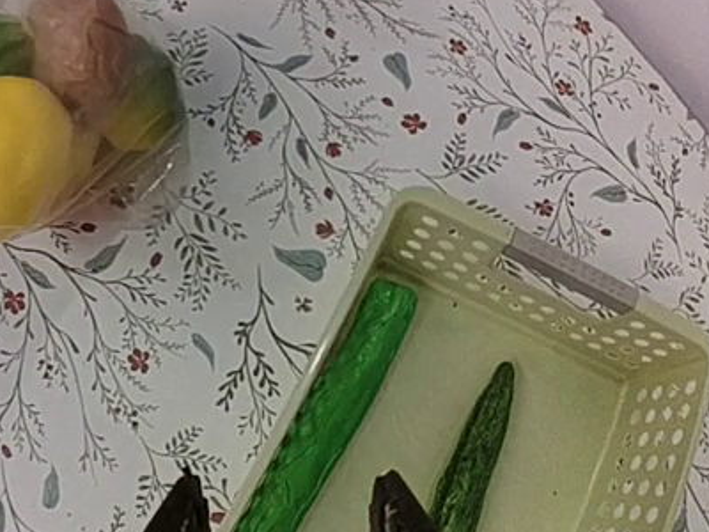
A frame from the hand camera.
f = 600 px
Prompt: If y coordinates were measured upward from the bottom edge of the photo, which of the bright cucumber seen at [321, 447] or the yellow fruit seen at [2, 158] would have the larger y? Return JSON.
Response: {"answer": "the yellow fruit"}

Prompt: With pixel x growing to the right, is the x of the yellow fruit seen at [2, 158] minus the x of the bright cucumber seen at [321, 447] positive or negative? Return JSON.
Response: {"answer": "negative"}

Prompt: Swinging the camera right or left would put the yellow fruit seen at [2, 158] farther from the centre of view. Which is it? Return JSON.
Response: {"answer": "right"}

